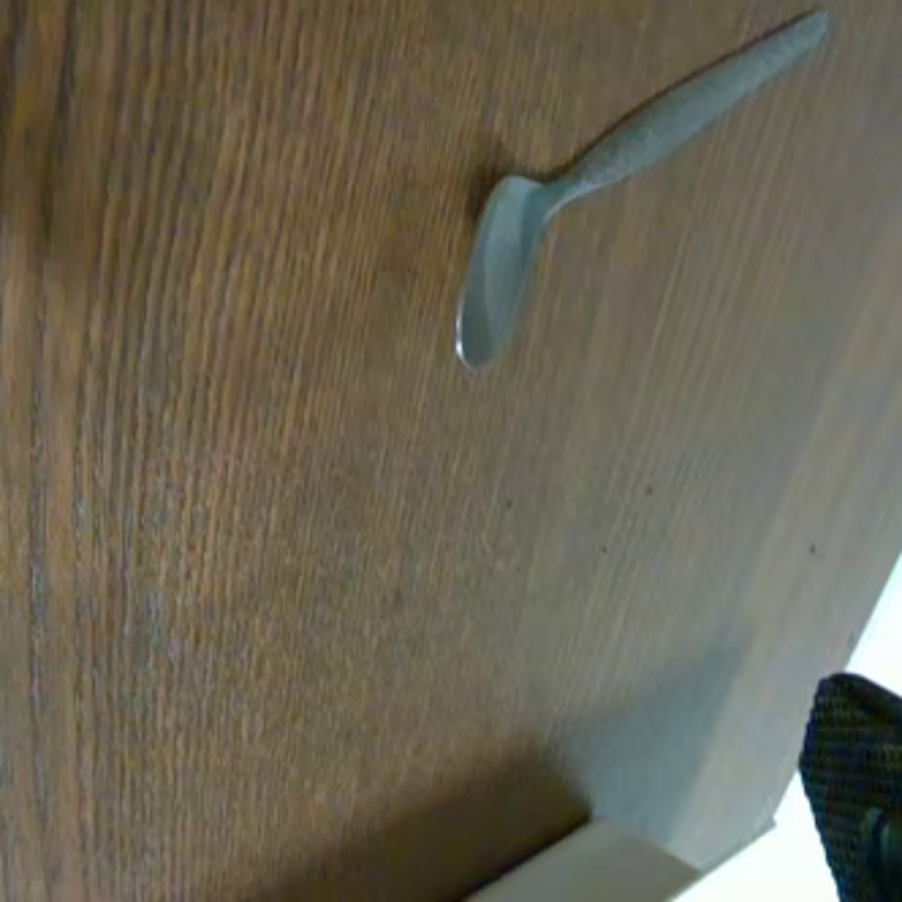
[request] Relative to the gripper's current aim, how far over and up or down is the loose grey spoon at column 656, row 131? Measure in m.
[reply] Right by 0.056 metres; up by 0.044 metres.
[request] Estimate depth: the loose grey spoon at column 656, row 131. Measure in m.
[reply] 0.185 metres.
